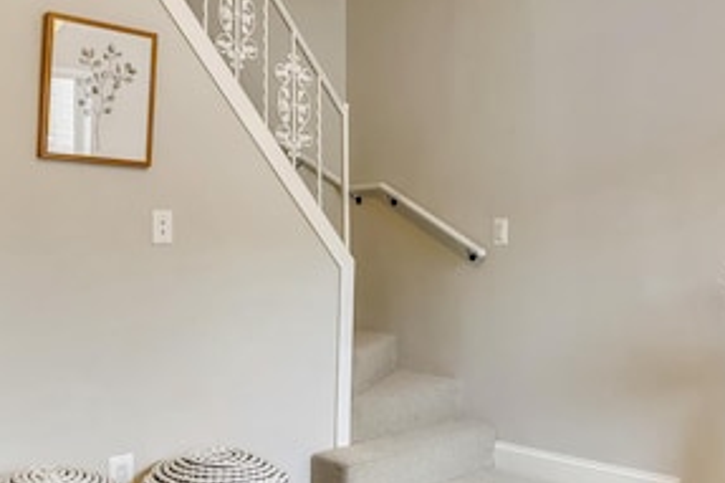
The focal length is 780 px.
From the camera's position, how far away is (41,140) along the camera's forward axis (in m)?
2.58

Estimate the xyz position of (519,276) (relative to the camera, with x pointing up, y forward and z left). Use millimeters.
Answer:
(-164, 3544, -732)

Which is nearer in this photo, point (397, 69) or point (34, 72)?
point (34, 72)

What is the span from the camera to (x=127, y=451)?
2.79m

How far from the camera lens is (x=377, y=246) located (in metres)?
4.29

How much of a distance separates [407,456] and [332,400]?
0.40 m

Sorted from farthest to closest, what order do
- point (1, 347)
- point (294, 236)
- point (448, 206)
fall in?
point (448, 206) → point (294, 236) → point (1, 347)

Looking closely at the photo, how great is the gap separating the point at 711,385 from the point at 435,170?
1694mm

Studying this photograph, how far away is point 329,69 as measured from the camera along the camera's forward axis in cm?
448

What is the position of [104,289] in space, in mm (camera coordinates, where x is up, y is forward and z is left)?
(-166, 2726, 872)

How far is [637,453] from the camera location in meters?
3.10

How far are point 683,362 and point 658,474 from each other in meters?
0.47

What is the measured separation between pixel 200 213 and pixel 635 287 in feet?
5.71

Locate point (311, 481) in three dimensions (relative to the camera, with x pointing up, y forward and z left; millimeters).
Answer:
(-1014, 3291, 203)

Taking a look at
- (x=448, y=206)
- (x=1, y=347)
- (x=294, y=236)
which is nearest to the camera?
(x=1, y=347)

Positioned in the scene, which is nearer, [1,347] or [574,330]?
[1,347]

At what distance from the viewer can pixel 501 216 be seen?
11.9 ft

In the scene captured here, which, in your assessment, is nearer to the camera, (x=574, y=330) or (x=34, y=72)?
(x=34, y=72)

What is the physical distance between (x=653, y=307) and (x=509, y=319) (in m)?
0.74

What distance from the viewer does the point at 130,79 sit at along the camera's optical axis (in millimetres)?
2761

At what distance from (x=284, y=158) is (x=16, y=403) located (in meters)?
1.32

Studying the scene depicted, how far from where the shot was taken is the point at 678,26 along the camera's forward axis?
296cm

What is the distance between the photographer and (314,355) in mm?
3312
